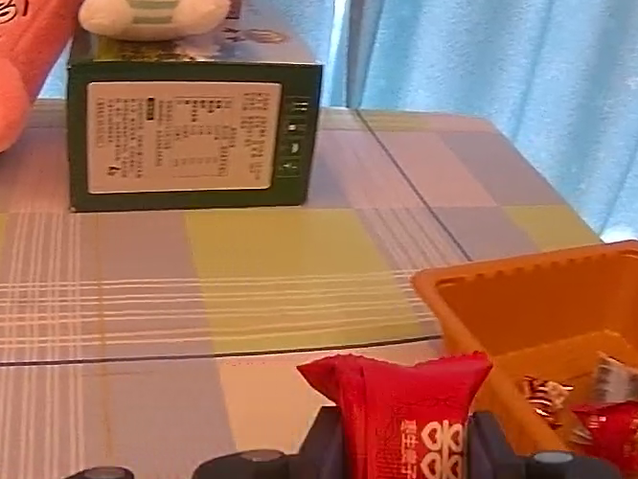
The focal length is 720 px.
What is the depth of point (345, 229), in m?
0.590
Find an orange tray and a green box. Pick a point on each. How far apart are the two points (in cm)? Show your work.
Orange tray: at (543, 313), depth ≈ 50.0 cm
Green box: at (214, 119), depth ≈ 53.5 cm
Difference across the image ≈ 28.6 cm
Depth difference = 53.5 - 50.0 = 3.5 cm
Straight-line distance = sqrt(difference across the image^2 + depth difference^2) = sqrt(28.6^2 + 3.5^2) = 28.8 cm
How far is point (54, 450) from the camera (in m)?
0.343
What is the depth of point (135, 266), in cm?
48.8
